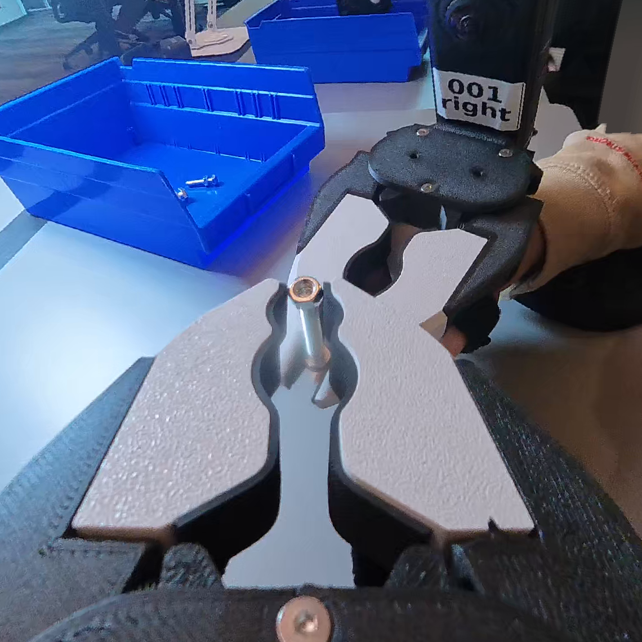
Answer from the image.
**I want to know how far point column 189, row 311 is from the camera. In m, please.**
About 0.362 meters.

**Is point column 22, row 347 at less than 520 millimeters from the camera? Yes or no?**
Yes.

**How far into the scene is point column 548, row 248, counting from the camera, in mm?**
About 267 millimeters.

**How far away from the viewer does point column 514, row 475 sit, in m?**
About 0.073 meters.

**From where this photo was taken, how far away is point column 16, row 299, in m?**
About 0.395 meters.

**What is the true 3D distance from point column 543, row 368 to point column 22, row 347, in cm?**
About 38.1 centimeters.

